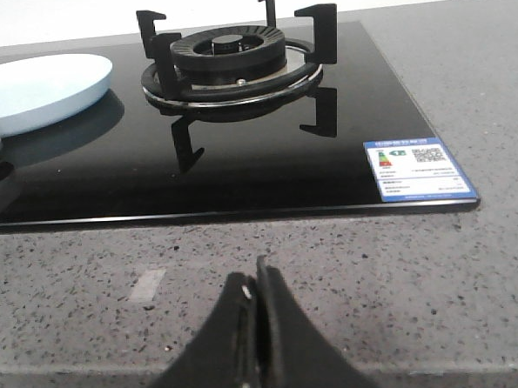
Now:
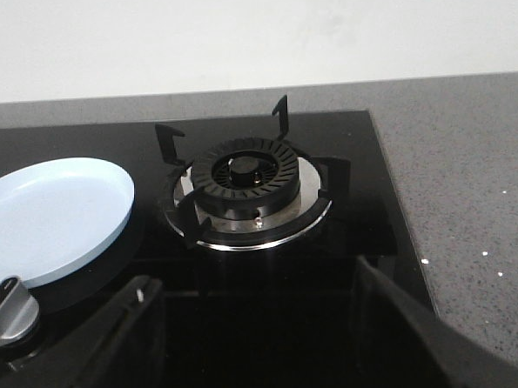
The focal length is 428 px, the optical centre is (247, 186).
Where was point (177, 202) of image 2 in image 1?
[157, 78]
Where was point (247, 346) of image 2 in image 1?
[223, 162]
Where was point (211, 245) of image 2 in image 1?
[190, 104]
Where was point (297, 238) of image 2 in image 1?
[282, 96]
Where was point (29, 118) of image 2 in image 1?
[16, 51]
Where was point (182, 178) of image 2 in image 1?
hidden
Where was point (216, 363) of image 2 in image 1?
[188, 175]
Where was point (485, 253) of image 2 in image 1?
[483, 95]
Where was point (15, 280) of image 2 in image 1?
out of view
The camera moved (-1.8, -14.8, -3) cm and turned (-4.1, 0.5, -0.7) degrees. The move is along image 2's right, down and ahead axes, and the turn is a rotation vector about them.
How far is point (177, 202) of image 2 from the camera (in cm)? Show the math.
Match in image 1: (157, 78)
Lens distortion: small
Corrected for the turn = (157, 78) rotated by (4.1, -0.5, 0.7) degrees = (153, 43)
Disparity in y = 43 - 202 = -159 px
Pixels from centre = 43 - 186 = -143 px
Depth = (focal length * move down - pixels from centre * move ahead) / disparity = (428 * (-14.8) - (-143) * (-3)) / (-159) = (-6334.4 - 429) / (-159) = -6763.4 / (-159) = 42.5 cm
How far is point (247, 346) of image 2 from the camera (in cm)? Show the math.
Match in image 1: (223, 162)
Lens distortion: small
Corrected for the turn = (223, 162) rotated by (4.1, -0.5, 0.7) degrees = (220, 131)
Disparity in y = 131 - 346 = -215 px
Pixels from centre = 131 - 186 = -55 px
Depth = (focal length * move down - pixels from centre * move ahead) / disparity = (428 * (-14.8) - (-55) * (-3)) / (-215) = (-6334.4 - 165) / (-215) = -6499.4 / (-215) = 30.2 cm
